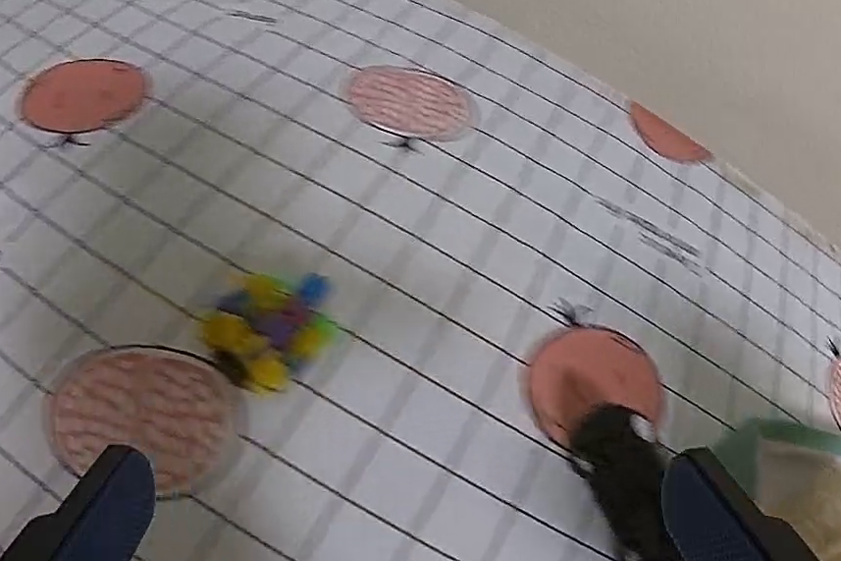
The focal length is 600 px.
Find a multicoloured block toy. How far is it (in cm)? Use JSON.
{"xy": [268, 329], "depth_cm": 19.0}
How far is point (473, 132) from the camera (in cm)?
31.6
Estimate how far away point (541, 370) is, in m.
0.246
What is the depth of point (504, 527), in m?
0.206
